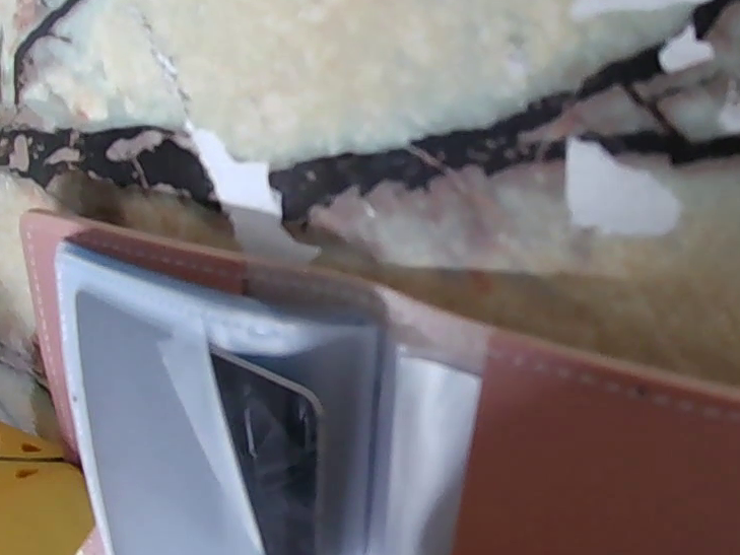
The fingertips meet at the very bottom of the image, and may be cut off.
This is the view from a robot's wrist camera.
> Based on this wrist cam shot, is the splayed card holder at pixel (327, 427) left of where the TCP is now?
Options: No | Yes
Yes
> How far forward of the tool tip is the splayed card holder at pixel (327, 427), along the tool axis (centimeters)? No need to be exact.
1 cm
